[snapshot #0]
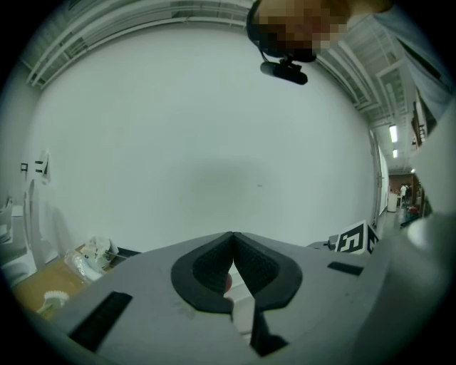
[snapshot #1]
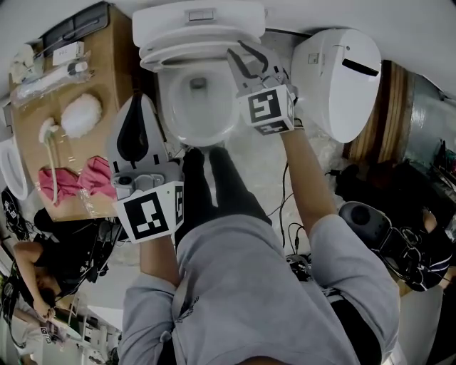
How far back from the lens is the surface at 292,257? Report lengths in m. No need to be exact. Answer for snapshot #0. Approx. 0.06 meters.
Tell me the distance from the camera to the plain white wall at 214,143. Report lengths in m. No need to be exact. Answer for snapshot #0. Approx. 0.44 meters.
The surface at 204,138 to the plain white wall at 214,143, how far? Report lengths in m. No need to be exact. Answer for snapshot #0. Approx. 0.05 meters.
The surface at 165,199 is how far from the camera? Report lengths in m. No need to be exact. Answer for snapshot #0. Approx. 0.39 meters.
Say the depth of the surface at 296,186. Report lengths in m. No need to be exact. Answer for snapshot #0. Approx. 0.52 meters.
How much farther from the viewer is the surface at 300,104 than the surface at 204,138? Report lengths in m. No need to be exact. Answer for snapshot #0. Approx. 0.13 meters.
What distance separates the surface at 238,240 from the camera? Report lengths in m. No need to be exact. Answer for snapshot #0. Approx. 0.10 meters.
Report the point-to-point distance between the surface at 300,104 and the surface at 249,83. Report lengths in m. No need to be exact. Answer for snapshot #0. Approx. 0.39 meters.
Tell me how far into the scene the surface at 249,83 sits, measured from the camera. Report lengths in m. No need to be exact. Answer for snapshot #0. Approx. 0.48 meters.
